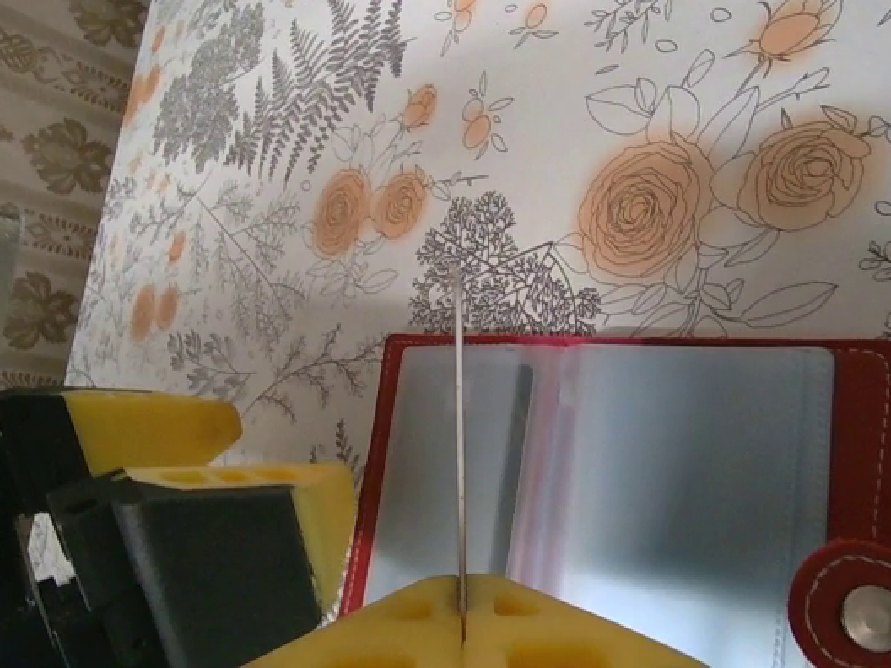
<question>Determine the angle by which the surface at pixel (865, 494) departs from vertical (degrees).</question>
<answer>89</answer>
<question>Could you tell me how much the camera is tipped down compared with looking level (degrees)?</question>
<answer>43</answer>
